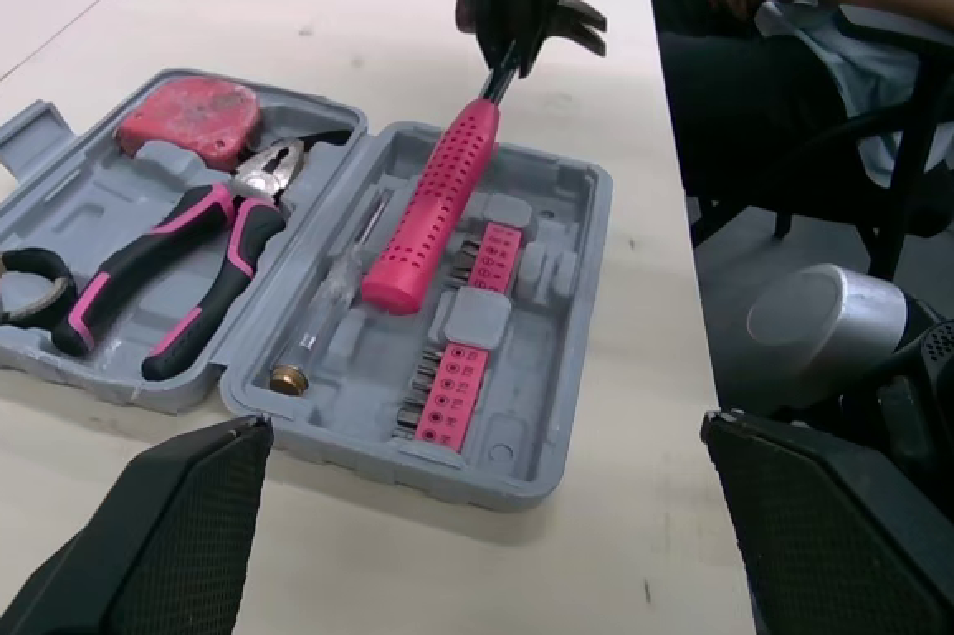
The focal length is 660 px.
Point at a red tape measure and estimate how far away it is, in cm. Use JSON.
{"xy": [186, 124], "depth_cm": 31.9}
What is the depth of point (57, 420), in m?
0.228
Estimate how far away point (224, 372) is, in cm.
22.6
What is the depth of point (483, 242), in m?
0.286
